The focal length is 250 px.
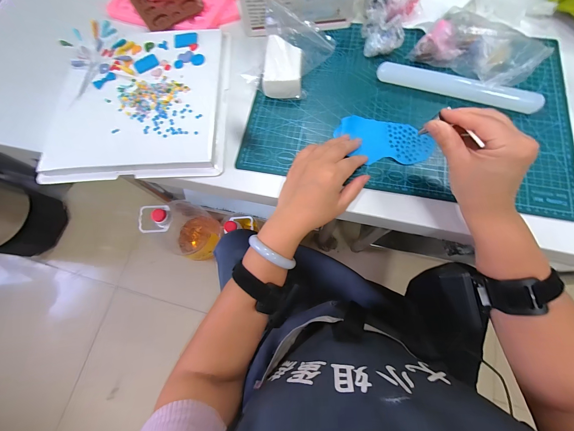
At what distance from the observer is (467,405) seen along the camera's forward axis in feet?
0.688

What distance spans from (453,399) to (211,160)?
370 millimetres

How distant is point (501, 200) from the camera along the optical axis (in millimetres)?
236

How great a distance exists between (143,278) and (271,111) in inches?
43.33

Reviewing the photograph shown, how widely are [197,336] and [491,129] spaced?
0.371 meters

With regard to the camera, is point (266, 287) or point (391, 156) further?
point (391, 156)

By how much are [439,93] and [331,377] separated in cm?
40.7

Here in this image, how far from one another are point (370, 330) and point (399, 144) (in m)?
0.282

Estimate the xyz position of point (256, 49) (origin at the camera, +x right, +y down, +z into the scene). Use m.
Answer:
(-0.053, -0.285, 0.422)

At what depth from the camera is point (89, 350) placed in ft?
3.744

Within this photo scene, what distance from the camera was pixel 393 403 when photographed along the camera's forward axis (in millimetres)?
201

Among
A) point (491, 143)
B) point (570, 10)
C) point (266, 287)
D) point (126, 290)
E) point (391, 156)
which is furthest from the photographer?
point (126, 290)

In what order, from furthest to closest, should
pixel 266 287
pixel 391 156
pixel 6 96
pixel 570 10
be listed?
pixel 6 96, pixel 570 10, pixel 391 156, pixel 266 287

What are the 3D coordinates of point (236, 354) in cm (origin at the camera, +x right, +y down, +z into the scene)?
(-5.6, 15.5, 27.5)

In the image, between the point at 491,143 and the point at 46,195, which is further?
the point at 46,195

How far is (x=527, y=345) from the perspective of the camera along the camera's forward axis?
248 millimetres

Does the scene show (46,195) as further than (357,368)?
Yes

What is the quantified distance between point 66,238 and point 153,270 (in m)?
0.573

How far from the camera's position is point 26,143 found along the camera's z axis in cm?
39.4

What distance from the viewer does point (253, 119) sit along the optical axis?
0.372 m

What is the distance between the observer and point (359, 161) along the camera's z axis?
31.0 cm

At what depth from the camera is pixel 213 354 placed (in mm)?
267

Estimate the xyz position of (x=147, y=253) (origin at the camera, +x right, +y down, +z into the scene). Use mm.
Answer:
(-659, 177, 1155)
